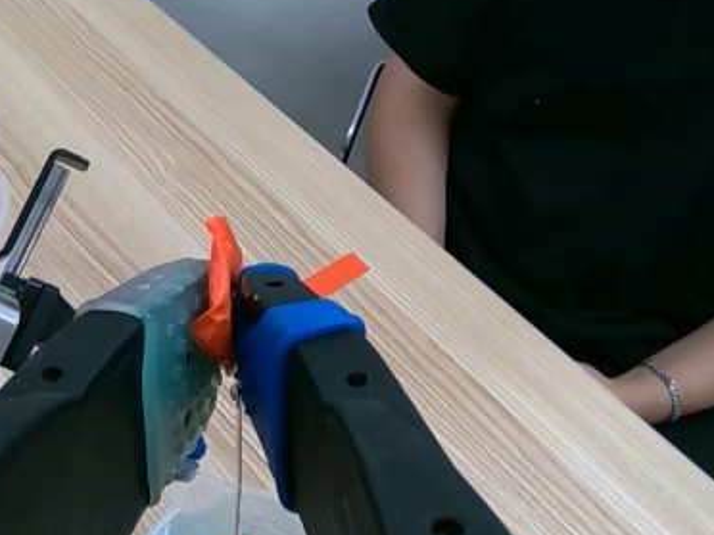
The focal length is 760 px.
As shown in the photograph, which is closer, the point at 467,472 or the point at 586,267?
the point at 467,472

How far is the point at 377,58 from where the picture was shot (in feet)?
3.293

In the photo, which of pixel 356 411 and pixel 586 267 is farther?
pixel 586 267

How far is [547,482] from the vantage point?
1.525ft

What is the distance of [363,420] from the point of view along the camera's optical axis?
0.081 metres

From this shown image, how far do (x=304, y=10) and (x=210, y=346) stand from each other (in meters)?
0.891

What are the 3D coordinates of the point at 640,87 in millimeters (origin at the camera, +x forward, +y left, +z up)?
(620, -226, 145)

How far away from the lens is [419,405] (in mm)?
478

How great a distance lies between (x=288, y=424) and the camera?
106 mm

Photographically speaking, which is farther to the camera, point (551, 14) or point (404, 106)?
point (404, 106)

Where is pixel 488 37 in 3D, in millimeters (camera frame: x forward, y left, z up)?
(692, -118, 208)

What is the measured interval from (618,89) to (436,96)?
0.614ft

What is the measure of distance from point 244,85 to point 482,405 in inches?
13.35

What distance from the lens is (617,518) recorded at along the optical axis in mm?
460

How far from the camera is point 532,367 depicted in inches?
20.48

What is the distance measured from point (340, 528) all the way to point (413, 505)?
0.050 ft

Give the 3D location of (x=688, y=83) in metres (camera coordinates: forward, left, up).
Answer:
(0.605, -0.257, 0.144)

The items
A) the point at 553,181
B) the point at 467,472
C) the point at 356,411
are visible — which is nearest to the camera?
the point at 356,411

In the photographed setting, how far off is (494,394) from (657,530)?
124 millimetres

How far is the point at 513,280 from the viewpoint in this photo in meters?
0.731

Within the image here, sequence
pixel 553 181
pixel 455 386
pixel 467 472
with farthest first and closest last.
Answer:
pixel 553 181 > pixel 455 386 > pixel 467 472

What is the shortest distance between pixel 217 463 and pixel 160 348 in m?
0.332

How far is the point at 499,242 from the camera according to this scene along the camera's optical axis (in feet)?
2.369
